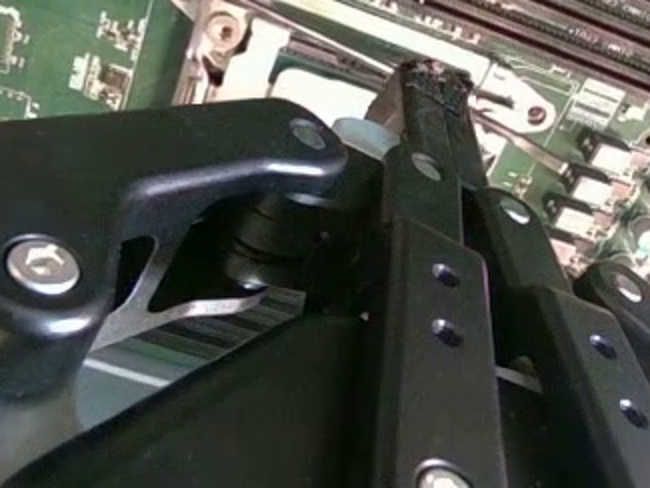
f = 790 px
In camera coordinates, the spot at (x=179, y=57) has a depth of 20 cm.
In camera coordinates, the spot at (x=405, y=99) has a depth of 14 cm.
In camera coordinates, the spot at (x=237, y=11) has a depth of 18 cm.
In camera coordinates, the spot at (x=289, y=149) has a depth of 11 cm.
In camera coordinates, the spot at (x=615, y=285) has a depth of 12 cm.
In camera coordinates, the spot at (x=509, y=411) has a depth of 9 cm.
